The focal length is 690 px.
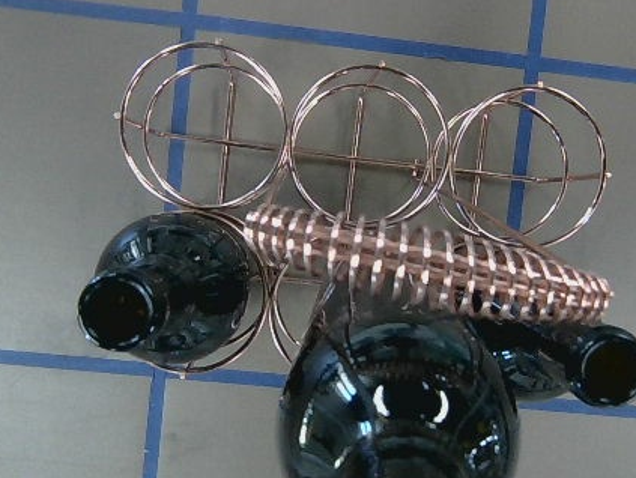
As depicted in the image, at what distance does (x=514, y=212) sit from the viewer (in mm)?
486

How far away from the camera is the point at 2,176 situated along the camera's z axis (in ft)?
1.582

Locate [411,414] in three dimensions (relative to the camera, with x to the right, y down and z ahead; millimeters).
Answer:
(23, 44, 170)

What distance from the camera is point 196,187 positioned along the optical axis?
0.483 m

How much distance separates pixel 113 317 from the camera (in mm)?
230

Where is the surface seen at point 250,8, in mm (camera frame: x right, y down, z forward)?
(-45, -156, 477)

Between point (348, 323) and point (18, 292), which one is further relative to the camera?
point (18, 292)

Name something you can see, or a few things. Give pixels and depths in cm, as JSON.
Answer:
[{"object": "held bottle", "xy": [396, 406], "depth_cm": 17.3}, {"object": "braided handle", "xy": [432, 262], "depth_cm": 16.2}]

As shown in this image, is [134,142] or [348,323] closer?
[348,323]

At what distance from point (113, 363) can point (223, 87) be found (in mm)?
204

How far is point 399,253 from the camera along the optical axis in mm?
162

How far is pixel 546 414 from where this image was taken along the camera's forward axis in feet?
1.619

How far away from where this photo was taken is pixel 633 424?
495mm

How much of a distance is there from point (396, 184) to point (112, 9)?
22.3cm

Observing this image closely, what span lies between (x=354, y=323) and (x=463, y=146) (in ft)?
0.999

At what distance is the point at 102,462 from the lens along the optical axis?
0.494m

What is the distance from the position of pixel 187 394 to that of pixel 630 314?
0.323 m

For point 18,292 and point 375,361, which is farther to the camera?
point 18,292
